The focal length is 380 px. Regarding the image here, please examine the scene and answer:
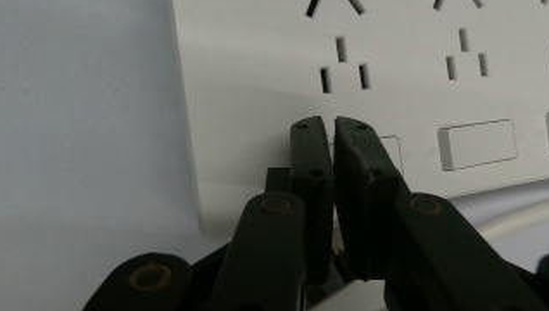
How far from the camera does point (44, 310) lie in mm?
123

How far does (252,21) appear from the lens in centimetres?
11.0

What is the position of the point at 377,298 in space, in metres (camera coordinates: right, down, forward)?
(0.029, 0.040, 0.105)

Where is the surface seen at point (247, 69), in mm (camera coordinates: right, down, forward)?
(-8, -25, 110)

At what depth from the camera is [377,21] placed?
4.54 inches

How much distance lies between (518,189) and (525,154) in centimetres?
3.4

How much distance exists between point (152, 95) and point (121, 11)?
0.030 metres

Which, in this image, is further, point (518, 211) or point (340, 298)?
point (518, 211)

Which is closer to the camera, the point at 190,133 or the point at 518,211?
the point at 190,133

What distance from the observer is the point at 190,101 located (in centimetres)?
10.8

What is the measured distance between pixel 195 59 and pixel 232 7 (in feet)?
0.061

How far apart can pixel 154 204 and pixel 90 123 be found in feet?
0.110

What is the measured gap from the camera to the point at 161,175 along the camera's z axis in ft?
0.423

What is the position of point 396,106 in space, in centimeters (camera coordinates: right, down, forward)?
(3.9, -1.6, 11.6)

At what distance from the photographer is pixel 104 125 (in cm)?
12.6

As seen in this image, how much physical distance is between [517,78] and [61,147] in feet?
0.506

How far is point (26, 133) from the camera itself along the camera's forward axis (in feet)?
0.402

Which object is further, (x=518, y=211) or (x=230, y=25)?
(x=518, y=211)

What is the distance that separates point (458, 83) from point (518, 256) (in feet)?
0.276

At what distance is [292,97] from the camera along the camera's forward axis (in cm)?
11.2

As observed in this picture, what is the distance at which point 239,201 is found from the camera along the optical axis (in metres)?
0.110
